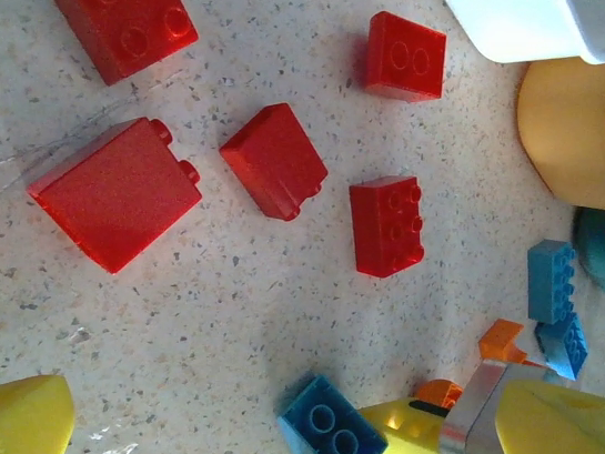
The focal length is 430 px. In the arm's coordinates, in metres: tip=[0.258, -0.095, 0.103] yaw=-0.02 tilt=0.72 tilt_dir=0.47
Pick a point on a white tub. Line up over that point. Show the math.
White tub: pixel (517, 19)
Spot straight below the gripper: (135, 299)
Error right in the picture ~ 0.188 m
Error up in the picture ~ 0.128 m
Picture right, in the arm's axes = (cos(yaw), sin(yaw)) = (cos(-0.02), sin(-0.02)) = (1.000, -0.020)
Picture up, in the arm's axes = (-sin(yaw), cos(yaw)) = (0.020, 1.000)
Move = error right * picture right + error up * picture up = 0.188 * (1.000, -0.020) + 0.128 * (0.020, 1.000) = (0.191, 0.124) m
New position = tip + move = (0.258, -0.095) + (0.191, 0.124) = (0.449, 0.029) m
Length of the move = sqrt(0.191**2 + 0.124**2) = 0.228 m
Lined up to begin with (within 0.02 m)? 0.228 >= 0.02, so no
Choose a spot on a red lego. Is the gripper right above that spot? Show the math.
Red lego: pixel (130, 20)
Spot straight below the gripper: (135, 299)
Error right in the picture ~ -0.005 m
Error up in the picture ~ 0.095 m
Picture right, in the arm's axes = (cos(yaw), sin(yaw)) = (cos(-0.02), sin(-0.02)) = (1.000, -0.020)
Picture up, in the arm's axes = (-sin(yaw), cos(yaw)) = (0.020, 1.000)
Move = error right * picture right + error up * picture up = -0.005 * (1.000, -0.020) + 0.095 * (0.020, 1.000) = (-0.003, 0.095) m
New position = tip + move = (0.258, -0.095) + (-0.003, 0.095) = (0.255, 0.000) m
Length of the move = sqrt((-0.003)**2 + 0.095**2) = 0.095 m
Lined up (within 0.02 m)? 0.095 >= 0.02, so no
